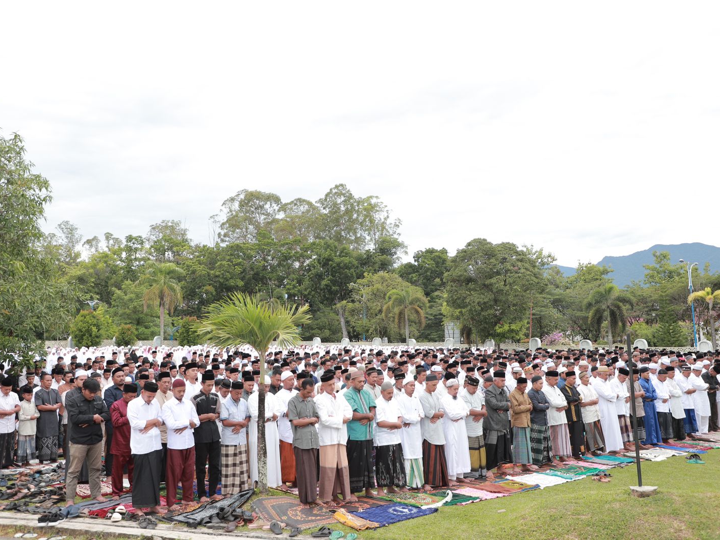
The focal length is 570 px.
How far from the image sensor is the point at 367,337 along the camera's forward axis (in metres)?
45.3

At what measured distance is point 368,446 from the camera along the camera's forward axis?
8101 mm

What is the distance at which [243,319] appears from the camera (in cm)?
832

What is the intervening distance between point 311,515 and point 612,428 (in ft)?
22.2

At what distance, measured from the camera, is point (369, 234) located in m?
59.6

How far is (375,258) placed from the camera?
50502 millimetres

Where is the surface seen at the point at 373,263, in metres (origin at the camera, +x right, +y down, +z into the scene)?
(1.21, -0.55, 50.41)

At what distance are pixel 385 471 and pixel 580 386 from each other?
478 cm

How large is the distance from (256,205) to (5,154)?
164 feet

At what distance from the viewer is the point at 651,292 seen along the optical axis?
43.0 meters

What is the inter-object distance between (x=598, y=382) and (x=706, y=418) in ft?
12.9

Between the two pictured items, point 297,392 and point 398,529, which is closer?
point 398,529

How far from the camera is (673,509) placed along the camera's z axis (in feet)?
20.6

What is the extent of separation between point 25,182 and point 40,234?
1.14 m

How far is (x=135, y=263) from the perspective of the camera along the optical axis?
175ft

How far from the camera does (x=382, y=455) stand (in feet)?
27.0

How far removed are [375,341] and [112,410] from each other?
94.9 ft

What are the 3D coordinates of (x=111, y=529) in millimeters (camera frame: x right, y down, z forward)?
(-2893, 3014, 6605)

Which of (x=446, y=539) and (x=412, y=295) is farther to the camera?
(x=412, y=295)

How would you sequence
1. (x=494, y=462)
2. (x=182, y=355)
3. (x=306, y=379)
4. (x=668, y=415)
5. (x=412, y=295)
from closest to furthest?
(x=306, y=379) < (x=494, y=462) < (x=668, y=415) < (x=182, y=355) < (x=412, y=295)

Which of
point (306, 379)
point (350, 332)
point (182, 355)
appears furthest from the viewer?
point (350, 332)

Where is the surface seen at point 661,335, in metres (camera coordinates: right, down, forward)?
(16.57, 3.58, 31.23)

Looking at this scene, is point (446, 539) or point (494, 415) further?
point (494, 415)
